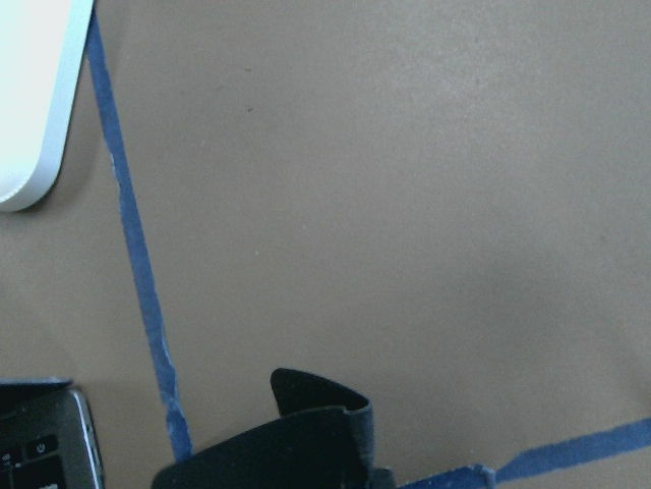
Operator: Check if pixel (x=613, y=426) is closer to camera than pixel (x=218, y=201).
Robot: yes
Operator: Can you tell if pixel (x=293, y=52) is closer to the camera than pixel (x=624, y=293)?
Robot: no
Operator: Is the gap between the camera and pixel (x=133, y=326) smaller than 40 cm?
Robot: yes
Operator: How far off is pixel (x=332, y=263) from whoever took this picture? Measure in cm.
Robot: 21.4
Operator: Give the depth of pixel (x=182, y=168) relative to the camera. Measure in cm.
Robot: 23.5
Operator: I want to know how far pixel (x=133, y=326) is from pixel (x=293, y=52). Measure in cm.
Robot: 15.5
Operator: Could you work out the distance between pixel (x=624, y=293) and pixel (x=332, y=263)? Measure in cm.
Robot: 12.1
